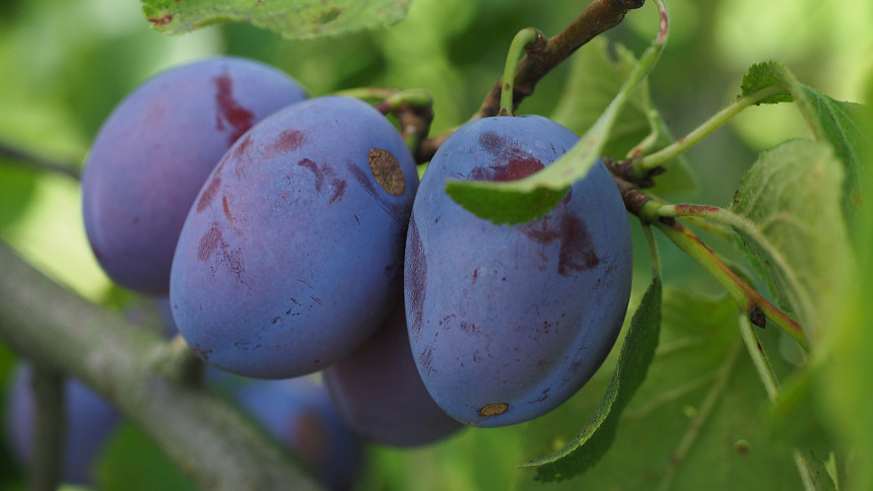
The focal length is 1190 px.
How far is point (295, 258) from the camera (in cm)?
18.3
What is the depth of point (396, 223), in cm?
19.2
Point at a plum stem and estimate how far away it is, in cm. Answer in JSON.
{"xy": [512, 65], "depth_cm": 19.1}
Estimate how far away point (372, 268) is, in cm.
18.9
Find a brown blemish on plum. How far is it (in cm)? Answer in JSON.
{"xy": [416, 278], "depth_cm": 18.0}
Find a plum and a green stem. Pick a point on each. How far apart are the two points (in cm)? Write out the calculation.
Plum: pixel (514, 280), depth ≈ 17.0 cm
Green stem: pixel (720, 271), depth ≈ 18.7 cm
Gap in the image plane ≈ 3.4 cm
Depth gap = 18.7 - 17.0 = 1.7 cm
Total distance = √(gap in the image plane² + depth gap²) = √(3.4² + 1.7²) = 3.8 cm
